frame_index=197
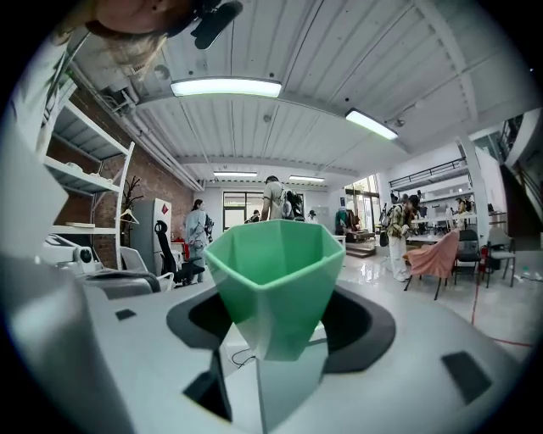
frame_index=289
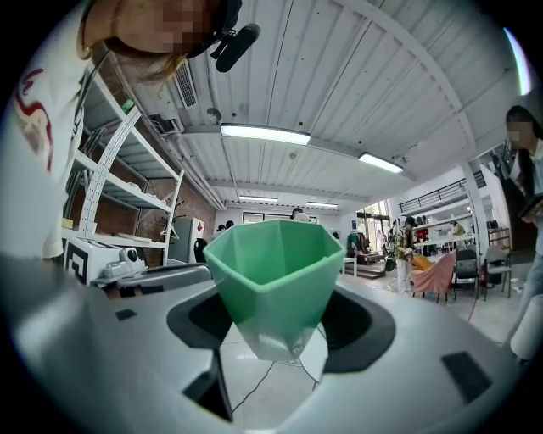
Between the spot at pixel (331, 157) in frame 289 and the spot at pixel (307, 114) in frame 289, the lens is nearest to the spot at pixel (307, 114) in frame 289.
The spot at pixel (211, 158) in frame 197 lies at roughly 3.05 m from the camera.
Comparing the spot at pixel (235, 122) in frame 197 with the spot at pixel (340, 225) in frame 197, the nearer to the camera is the spot at pixel (235, 122) in frame 197.
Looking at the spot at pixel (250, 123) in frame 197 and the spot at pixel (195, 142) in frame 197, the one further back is the spot at pixel (195, 142) in frame 197.
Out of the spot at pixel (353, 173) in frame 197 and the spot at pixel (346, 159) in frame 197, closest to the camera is the spot at pixel (346, 159) in frame 197.
